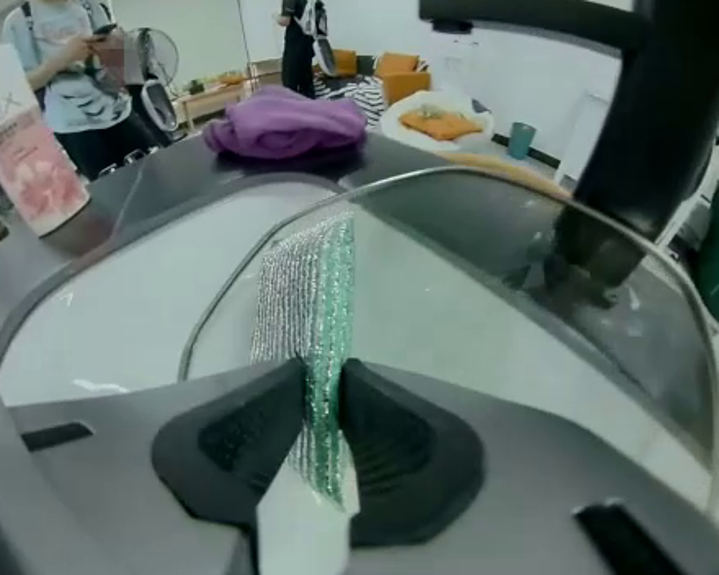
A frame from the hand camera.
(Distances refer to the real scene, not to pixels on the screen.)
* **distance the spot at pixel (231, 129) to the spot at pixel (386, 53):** 3.21 metres
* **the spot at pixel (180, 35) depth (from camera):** 1.70 metres
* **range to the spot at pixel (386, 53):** 2.10 metres
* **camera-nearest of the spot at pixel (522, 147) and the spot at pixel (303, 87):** The spot at pixel (522, 147)
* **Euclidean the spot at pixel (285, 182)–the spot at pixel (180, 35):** 4.19 metres
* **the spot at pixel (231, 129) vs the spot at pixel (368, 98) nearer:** The spot at pixel (231, 129)
